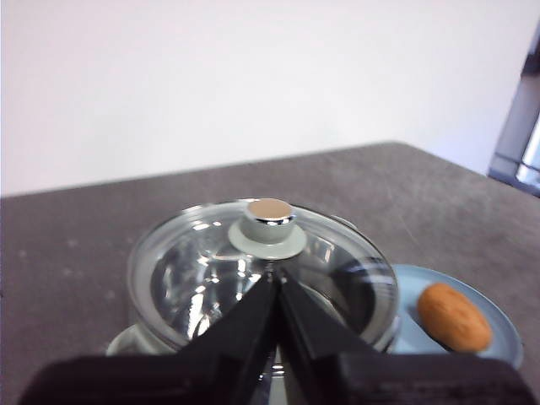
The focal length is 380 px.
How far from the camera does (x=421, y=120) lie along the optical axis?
126.9cm

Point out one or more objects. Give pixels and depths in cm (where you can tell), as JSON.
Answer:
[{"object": "plate", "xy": [497, 317], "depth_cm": 49.6}, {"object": "lid", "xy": [224, 278]}, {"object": "potato", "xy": [454, 317], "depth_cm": 44.3}]

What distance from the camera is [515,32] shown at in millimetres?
1334

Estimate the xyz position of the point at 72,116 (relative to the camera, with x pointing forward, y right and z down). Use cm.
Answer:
(69.6, -36.7, -15.7)

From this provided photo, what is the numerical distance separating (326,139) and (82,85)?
0.622 metres

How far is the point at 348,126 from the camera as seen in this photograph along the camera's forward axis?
1.097 meters

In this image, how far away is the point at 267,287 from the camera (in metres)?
0.112

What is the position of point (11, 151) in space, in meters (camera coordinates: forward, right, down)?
(0.669, -0.461, -0.090)

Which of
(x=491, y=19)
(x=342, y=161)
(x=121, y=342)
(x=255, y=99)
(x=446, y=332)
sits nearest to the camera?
(x=121, y=342)

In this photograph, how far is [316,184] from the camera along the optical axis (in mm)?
865

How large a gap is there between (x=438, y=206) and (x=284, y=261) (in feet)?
1.953

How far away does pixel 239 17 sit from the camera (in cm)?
78.3

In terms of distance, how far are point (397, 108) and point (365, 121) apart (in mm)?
132

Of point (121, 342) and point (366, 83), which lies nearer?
point (121, 342)

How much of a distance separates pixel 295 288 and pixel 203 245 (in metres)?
0.285

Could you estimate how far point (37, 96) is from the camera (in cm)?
65.3

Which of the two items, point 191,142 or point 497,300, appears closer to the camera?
point 497,300

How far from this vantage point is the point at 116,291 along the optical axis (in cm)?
50.3
